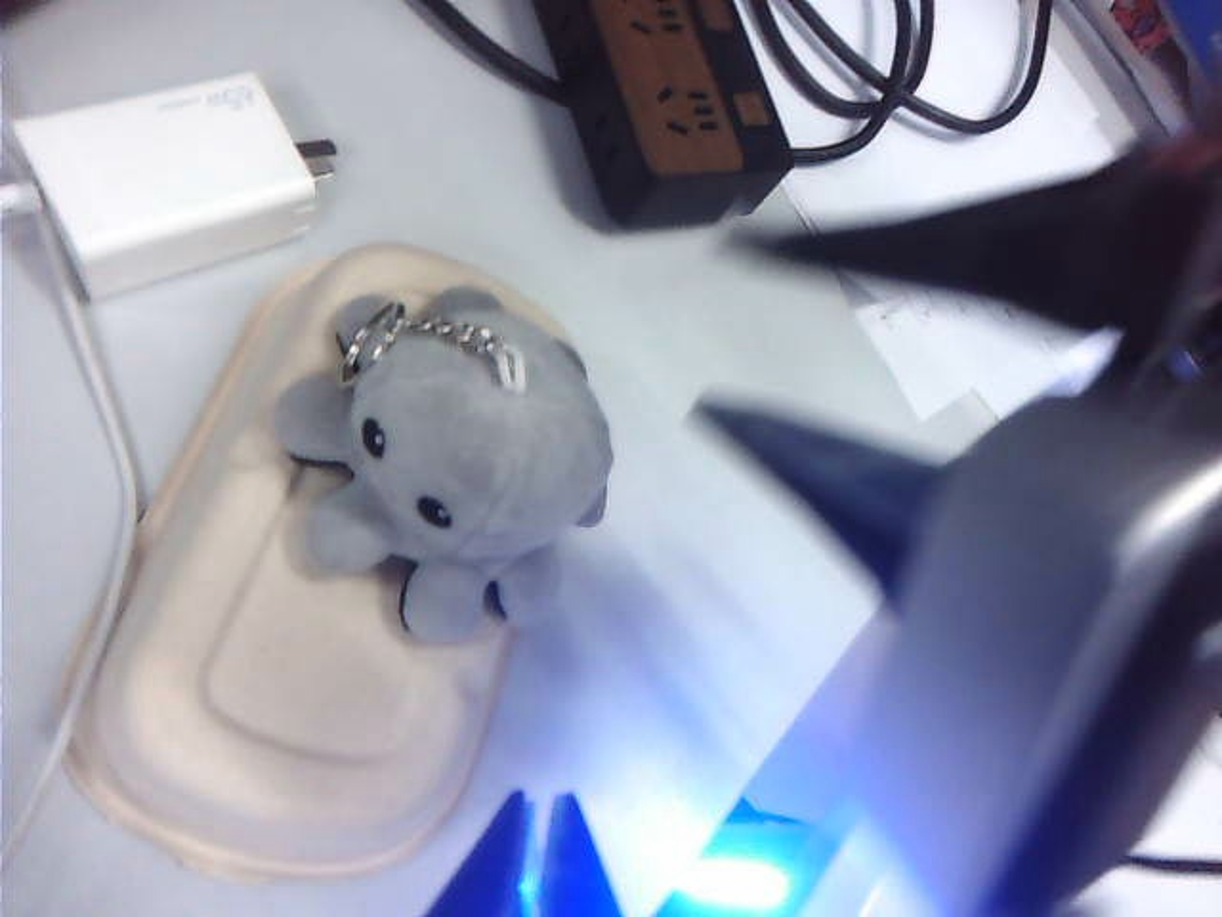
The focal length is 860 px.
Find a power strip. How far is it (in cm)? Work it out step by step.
Position in the image: (684, 144)
Endpoints: (576, 129), (756, 64)
Span in pixels = √((756 - 576)² + (129 - 64)²) = 191 px
Physical span ≈ 7.5 cm
Depth = focal length × physical span / span in pixels = 860 × 7.5 / 191 = 33.8 cm
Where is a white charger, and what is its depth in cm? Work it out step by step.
Position in the image: (167, 182)
Endpoints: (50, 211), (292, 140)
Span in pixels = √((292 - 50)² + (211 - 140)²) = 252 px
Physical span ≈ 6.7 cm
Depth = focal length × physical span / span in pixels = 860 × 6.7 / 252 = 22.9 cm
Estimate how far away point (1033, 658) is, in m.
0.09
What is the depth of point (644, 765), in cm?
28.7
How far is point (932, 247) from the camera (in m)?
0.18
